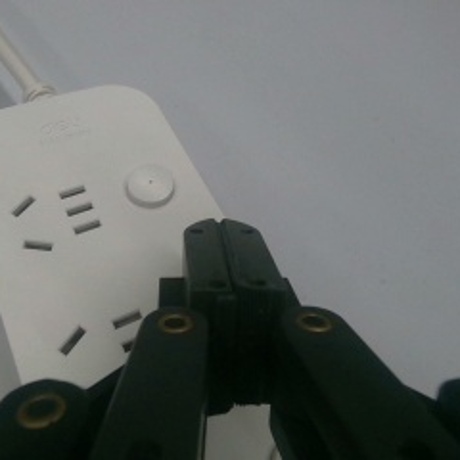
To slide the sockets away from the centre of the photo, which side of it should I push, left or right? right
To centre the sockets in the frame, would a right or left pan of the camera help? left
